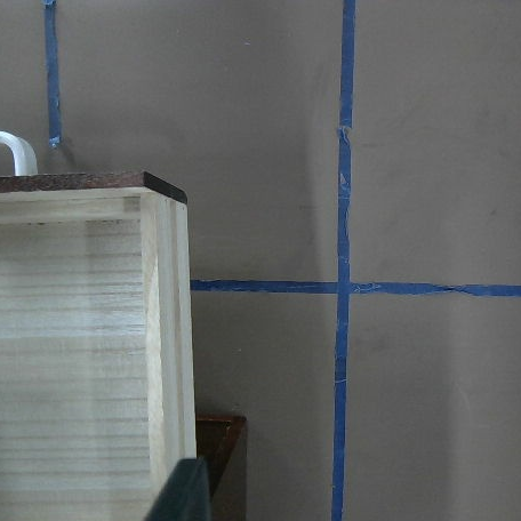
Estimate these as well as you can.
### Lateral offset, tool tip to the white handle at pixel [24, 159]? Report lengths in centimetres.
19.6 to the left

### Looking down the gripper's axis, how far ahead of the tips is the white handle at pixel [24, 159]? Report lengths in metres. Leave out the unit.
0.173

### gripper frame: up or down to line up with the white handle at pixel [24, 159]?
up

